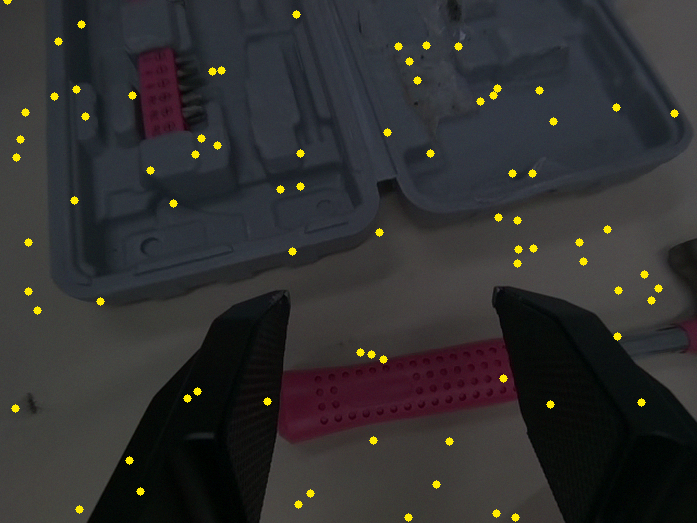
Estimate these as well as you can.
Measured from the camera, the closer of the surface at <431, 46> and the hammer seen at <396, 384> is the hammer seen at <396, 384>.
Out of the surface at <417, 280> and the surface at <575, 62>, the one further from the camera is the surface at <575, 62>.
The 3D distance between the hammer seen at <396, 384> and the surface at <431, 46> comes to six inches.
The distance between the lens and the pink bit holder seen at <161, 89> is seven inches.
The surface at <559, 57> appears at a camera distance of eight inches.
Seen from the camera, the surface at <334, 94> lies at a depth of seven inches.
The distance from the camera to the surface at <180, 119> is seven inches.
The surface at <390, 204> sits seven inches from the camera.
